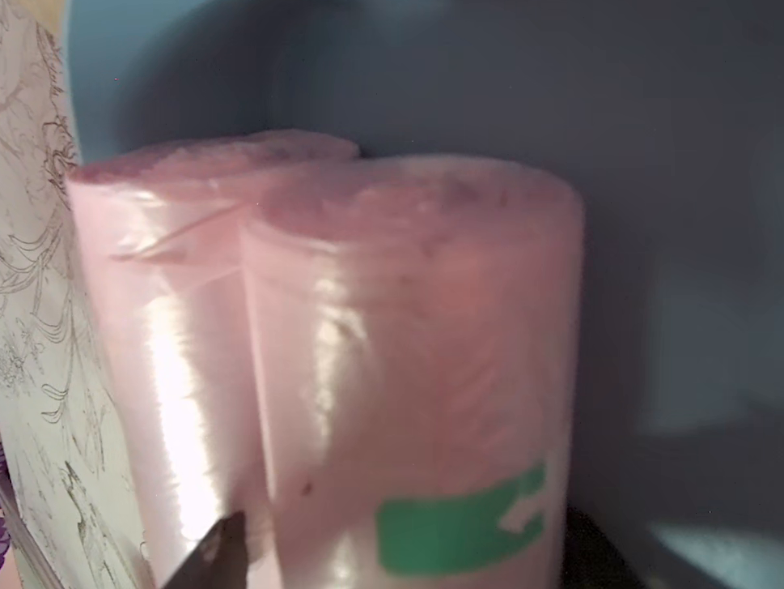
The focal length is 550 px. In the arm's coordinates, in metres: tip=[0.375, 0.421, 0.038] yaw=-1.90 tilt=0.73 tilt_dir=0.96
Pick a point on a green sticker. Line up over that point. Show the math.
Green sticker: at (441, 535)
Going straight down, the gripper lands at: (403, 550)
Offset right in the picture ≈ 0.019 m
Offset up in the picture ≈ 0.025 m
Picture right, in the arm's axes = (cos(yaw), sin(yaw)) = (cos(-1.90), sin(-1.90)) = (-0.323, -0.946)
Picture up, in the arm's axes = (-sin(yaw), cos(yaw)) = (0.946, -0.323)
Move = offset right × picture right + offset up × picture up = 0.019 × (-0.323, -0.946) + 0.025 × (0.946, -0.323) = (0.018, -0.026) m
New position = tip + move = (0.375, 0.421) + (0.018, -0.026) = (0.393, 0.395) m
Distance to move = √(0.018² + (-0.026)²) = 0.032 m
Lined up before the move (within 0.02 m)? 0.032 ≥ 0.02, so no
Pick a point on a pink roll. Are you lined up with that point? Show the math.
Pink roll: at (404, 350)
Going straight down, the gripper lands at: (403, 550)
Offset right in the picture ≈ 0.015 m
Offset up in the picture ≈ 0.048 m
Picture right, in the arm's axes = (cos(yaw), sin(yaw)) = (cos(-1.90), sin(-1.90)) = (-0.323, -0.946)
Picture up, in the arm's axes = (-sin(yaw), cos(yaw)) = (0.946, -0.323)
Move = offset right × picture right + offset up × picture up = 0.015 × (-0.323, -0.946) + 0.048 × (0.946, -0.323) = (0.041, -0.030) m
New position = tip + move = (0.375, 0.421) + (0.041, -0.030) = (0.416, 0.391) m
Distance to move = √(0.041² + (-0.030)²) = 0.051 m
Lined up (within 0.02 m)? 0.051 ≥ 0.02, so no
